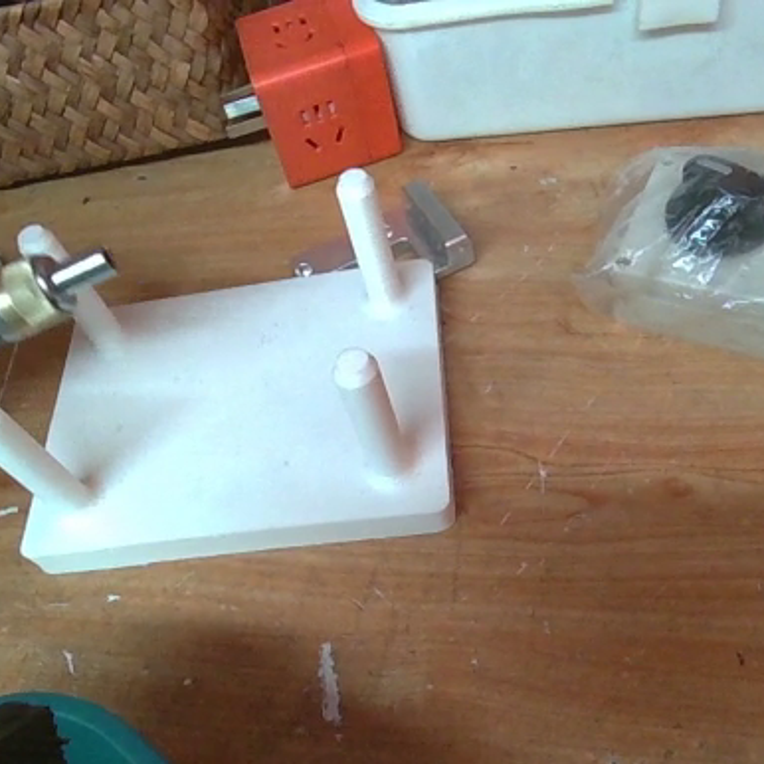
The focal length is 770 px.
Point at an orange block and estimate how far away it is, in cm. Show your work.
Pixel: (315, 88)
Opposite edges: (260, 105), (386, 63)
Size in the image = √((386 - 260)² + (105 - 63)²) = 133 px
Physical size ≈ 5.9 cm
Distance from the camera = focal length · physical size / size in the image = 770 · 5.9 / 133 = 34.2 cm
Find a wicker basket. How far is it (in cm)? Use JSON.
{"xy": [4, 80], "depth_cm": 35.9}
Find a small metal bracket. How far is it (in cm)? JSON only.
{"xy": [424, 224], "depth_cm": 32.8}
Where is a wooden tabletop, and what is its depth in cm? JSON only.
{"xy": [679, 533], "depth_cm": 25.8}
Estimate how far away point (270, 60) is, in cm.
33.6
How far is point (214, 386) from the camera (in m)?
0.30
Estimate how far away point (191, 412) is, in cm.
30.0
